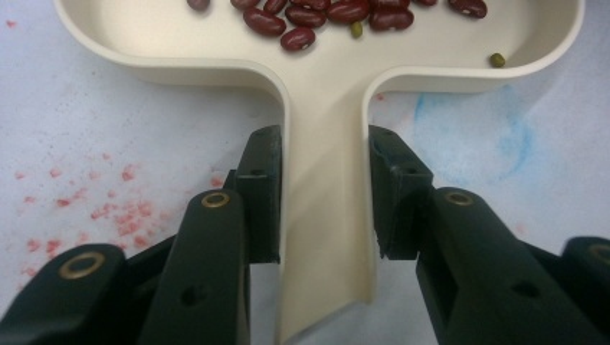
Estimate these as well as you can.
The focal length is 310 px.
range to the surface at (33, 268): 11 cm
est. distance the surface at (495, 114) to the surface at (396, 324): 9 cm
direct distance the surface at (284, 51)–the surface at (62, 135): 9 cm
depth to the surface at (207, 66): 9 cm
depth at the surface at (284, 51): 11 cm
